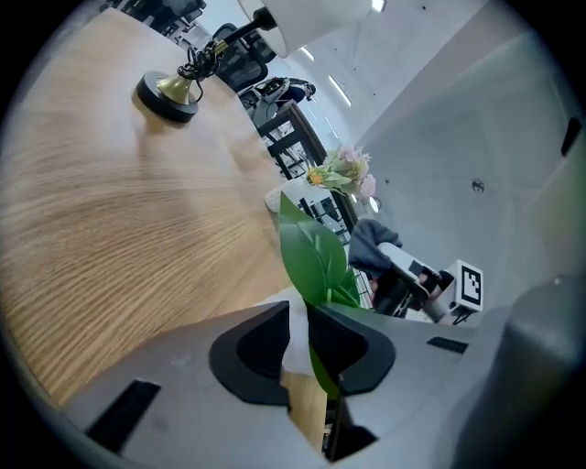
Report the depth value at pixel (227, 172). In cm, please. Use a full sentence. Answer: Pixel (227, 172) appears at a camera distance of 25.2 cm.
Report the depth value at pixel (196, 205). In cm, please. Use a full sentence. Answer: Pixel (196, 205) appears at a camera distance of 15.7 cm.
Report the depth value at pixel (190, 174). In cm, please. Use a full sentence. Answer: Pixel (190, 174) appears at a camera distance of 16.3 cm.
Report the depth value at pixel (194, 216). In cm, please. Use a full sentence. Answer: Pixel (194, 216) appears at a camera distance of 14.9 cm.
Report the depth value at pixel (207, 134). In cm, please. Use a full sentence. Answer: Pixel (207, 134) appears at a camera distance of 22.7 cm.
Report the depth value at pixel (400, 272). In cm, please. Use a full sentence. Answer: Pixel (400, 272) appears at a camera distance of 16.8 cm.
How far into the scene is pixel (229, 183), counting from the camera in cm? Use a full sentence. Answer: Measured from the camera, pixel (229, 183) is 24.5 cm away.
Distance, pixel (400, 272) to pixel (190, 174) in cm? Use a full sentence. Answer: Pixel (190, 174) lies at a distance from pixel (400, 272) of about 33.5 cm.
